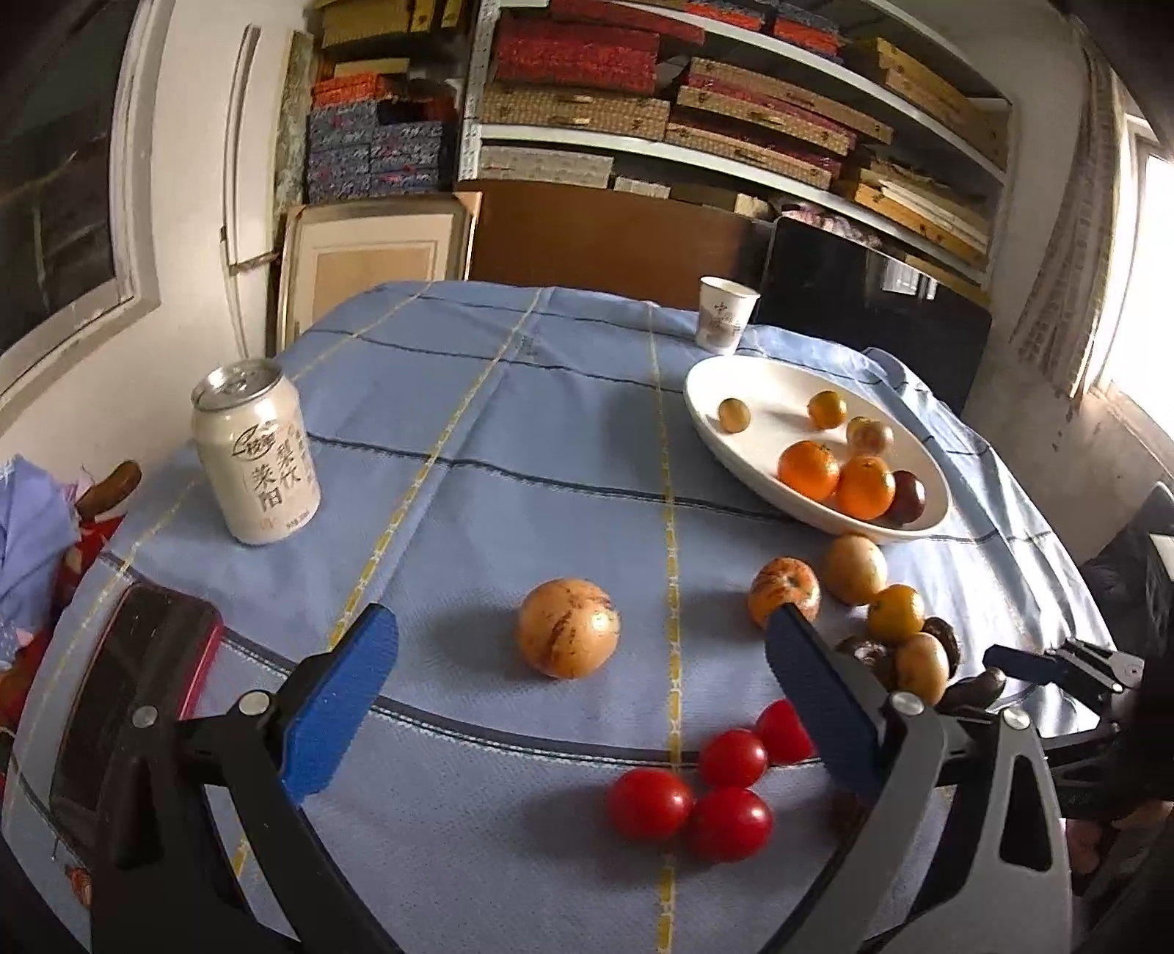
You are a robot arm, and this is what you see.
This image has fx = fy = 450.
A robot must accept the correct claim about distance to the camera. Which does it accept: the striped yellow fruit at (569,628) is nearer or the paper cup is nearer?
the striped yellow fruit is nearer

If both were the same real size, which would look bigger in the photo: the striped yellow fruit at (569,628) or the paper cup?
the striped yellow fruit

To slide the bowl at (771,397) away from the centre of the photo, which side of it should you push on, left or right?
left

